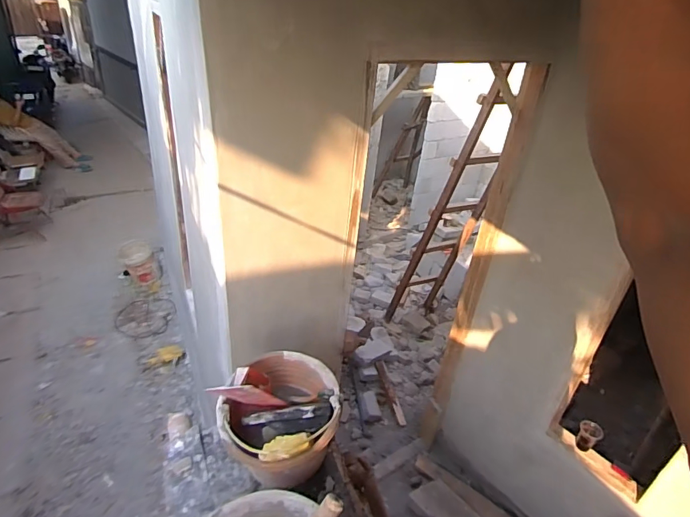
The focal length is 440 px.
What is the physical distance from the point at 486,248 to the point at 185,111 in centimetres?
137.5

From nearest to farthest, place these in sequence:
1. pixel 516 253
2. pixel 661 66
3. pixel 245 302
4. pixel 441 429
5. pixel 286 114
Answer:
pixel 661 66
pixel 286 114
pixel 245 302
pixel 516 253
pixel 441 429

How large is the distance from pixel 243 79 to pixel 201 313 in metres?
1.55

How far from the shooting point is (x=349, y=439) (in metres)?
2.48

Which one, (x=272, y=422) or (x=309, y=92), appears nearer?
(x=272, y=422)

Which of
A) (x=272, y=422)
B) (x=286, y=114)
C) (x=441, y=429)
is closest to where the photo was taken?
(x=272, y=422)

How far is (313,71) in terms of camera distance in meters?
1.03

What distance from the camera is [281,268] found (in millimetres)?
1218

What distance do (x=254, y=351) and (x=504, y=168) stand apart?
119.1 cm

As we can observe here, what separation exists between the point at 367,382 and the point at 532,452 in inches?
43.16

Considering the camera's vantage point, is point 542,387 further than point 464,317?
No

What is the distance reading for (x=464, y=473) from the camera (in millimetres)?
2345

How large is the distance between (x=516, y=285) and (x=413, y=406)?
49.39 inches

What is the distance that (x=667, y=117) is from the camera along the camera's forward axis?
232 millimetres

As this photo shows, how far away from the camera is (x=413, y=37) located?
1.14 m

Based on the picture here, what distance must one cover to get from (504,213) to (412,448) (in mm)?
1444

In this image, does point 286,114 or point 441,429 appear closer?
point 286,114

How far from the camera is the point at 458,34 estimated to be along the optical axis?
1.21m

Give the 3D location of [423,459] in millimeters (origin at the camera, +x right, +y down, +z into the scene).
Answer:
(431, 1101, 2397)

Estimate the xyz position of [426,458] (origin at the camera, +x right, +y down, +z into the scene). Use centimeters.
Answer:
(44.7, 110.1, 240.3)

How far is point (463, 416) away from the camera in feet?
7.44

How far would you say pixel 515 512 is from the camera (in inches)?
84.68

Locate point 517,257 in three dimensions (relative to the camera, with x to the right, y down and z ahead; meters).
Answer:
(0.714, -0.004, 1.813)
